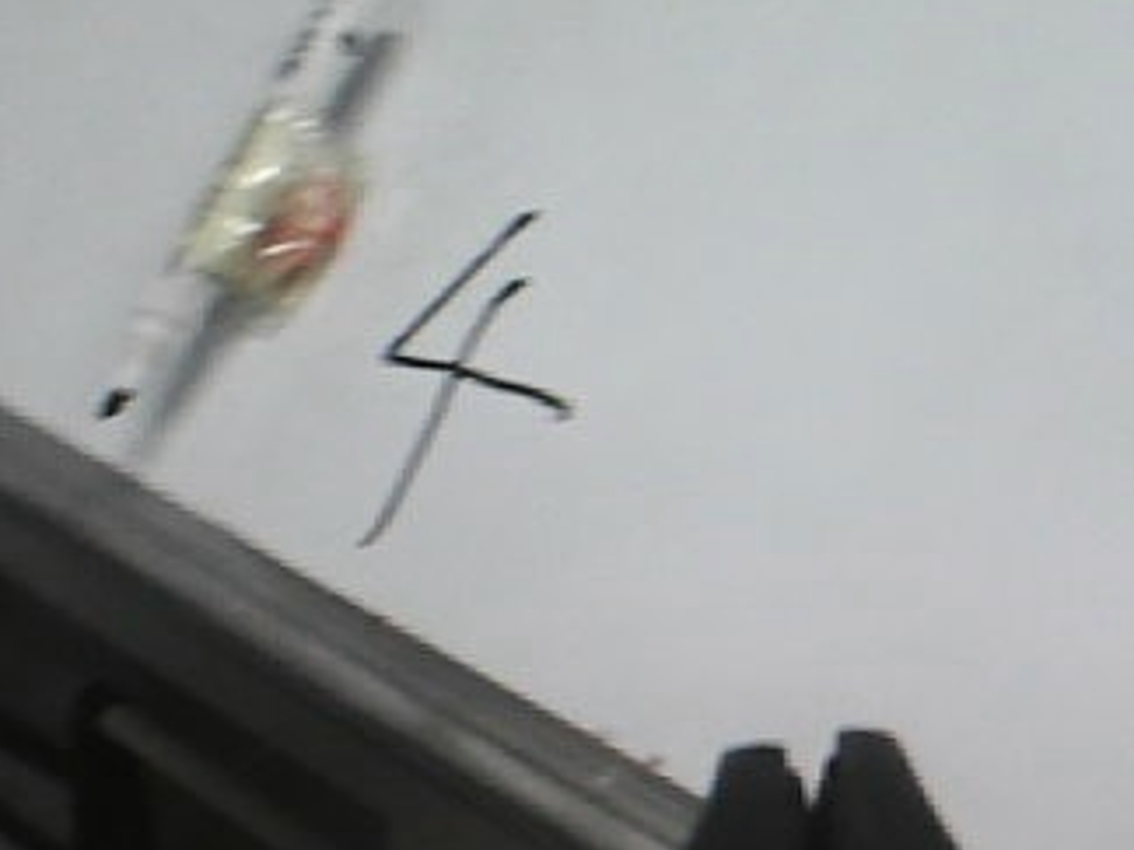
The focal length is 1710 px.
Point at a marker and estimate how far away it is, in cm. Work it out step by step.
Position in the image: (271, 222)
Endpoints: (219, 173), (340, 243)
Size in pixels = √((340 - 219)² + (243 - 173)²) = 140 px
Physical size ≈ 3.4 cm
Depth = focal length · physical size / size in pixels = 1710 · 3.4 / 140 = 41.5 cm
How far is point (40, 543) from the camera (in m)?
0.433
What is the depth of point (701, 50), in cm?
40.9
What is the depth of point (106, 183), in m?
0.476
